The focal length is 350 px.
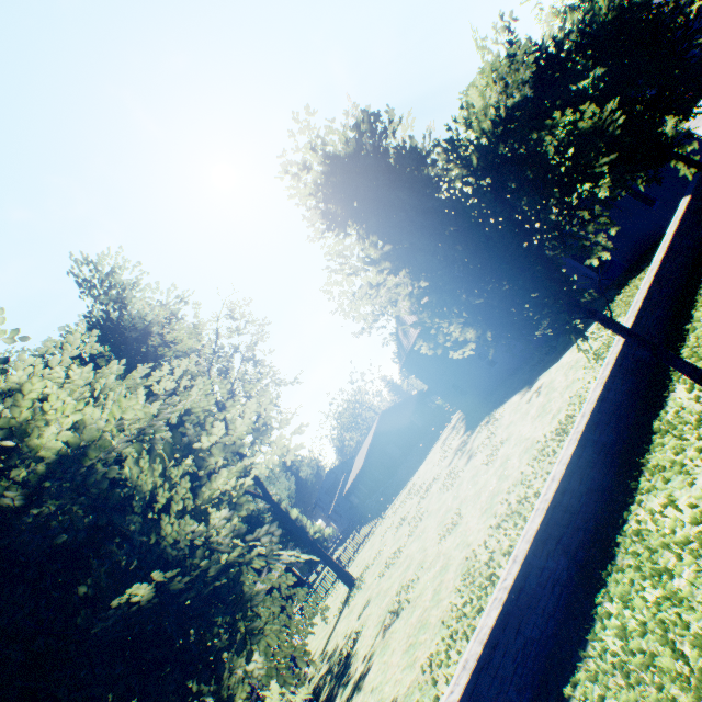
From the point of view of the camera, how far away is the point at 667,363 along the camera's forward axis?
5.08 m

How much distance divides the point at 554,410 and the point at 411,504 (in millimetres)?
14520

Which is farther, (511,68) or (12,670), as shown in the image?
(511,68)

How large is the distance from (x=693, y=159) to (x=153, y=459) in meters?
12.3

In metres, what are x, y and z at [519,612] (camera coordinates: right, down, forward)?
(2.32, 3.61, 4.84)

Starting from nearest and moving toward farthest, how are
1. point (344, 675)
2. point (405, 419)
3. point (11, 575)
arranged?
point (11, 575) → point (344, 675) → point (405, 419)

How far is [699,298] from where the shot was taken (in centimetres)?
761

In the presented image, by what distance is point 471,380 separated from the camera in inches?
1074

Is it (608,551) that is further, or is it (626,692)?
(608,551)

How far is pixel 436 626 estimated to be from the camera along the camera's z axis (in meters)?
8.02

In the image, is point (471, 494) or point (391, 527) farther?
point (391, 527)

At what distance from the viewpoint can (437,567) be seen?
1050cm

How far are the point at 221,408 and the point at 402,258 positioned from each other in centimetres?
1937

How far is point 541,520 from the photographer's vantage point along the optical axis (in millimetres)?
5477

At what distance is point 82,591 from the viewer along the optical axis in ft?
8.66

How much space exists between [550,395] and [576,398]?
8.43 feet

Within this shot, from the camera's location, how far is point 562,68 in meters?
9.01

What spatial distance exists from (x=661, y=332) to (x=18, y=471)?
1082cm

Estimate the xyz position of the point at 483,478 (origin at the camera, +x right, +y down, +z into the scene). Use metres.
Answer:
(4.80, 4.64, 12.76)

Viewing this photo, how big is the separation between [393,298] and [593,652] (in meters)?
5.80

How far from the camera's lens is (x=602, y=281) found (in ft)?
54.0

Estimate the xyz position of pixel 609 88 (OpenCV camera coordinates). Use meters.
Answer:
(5.86, -5.96, 7.96)

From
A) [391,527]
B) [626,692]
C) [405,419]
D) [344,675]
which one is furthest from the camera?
[405,419]
